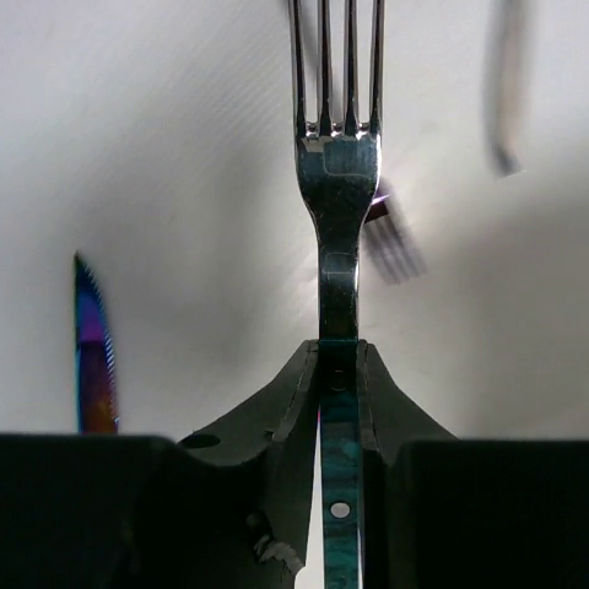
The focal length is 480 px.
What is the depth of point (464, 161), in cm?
27.9
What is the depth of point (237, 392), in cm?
27.0
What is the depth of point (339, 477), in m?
0.12
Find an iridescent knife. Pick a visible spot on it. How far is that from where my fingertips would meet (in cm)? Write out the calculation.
Where the fingertips would meet: pixel (339, 355), depth ≈ 14.9 cm
Iridescent knife: pixel (96, 387), depth ≈ 25.4 cm
Forward = object depth - fingertip depth = 25.4 - 14.9 = 10.5 cm
Right of the fingertips ≈ -13.4 cm
Down from the fingertips ≈ 2.9 cm
Straight-line distance = √(forward² + right² + down²) = √(10.5² + (-13.4)² + 2.9²) = 17.3 cm
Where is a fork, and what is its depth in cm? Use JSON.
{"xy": [336, 152], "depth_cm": 12.1}
